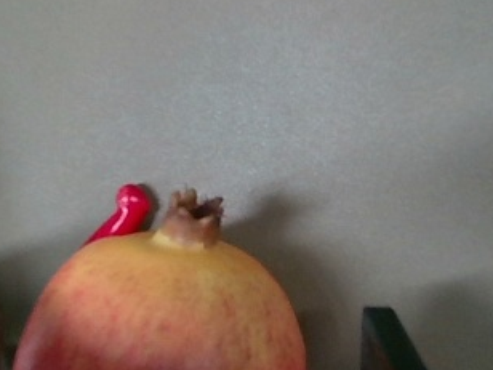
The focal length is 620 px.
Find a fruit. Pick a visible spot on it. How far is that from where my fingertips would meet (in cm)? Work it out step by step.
Where the fingertips would meet: at (185, 319), depth ≈ 16.4 cm
Fruit: at (160, 362), depth ≈ 13.8 cm
Forward = object depth − fingertip depth = 13.8 − 16.4 = -2.6 cm
Right of the fingertips ≈ -0.4 cm
Down from the fingertips ≈ 0.0 cm
Straight-line distance = √(forward² + right² + down²) = √((-2.6)² + (-0.4)² + 0.0²) = 2.6 cm
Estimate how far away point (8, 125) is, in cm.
24.1
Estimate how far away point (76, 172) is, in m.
0.228
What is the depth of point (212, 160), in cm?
20.7
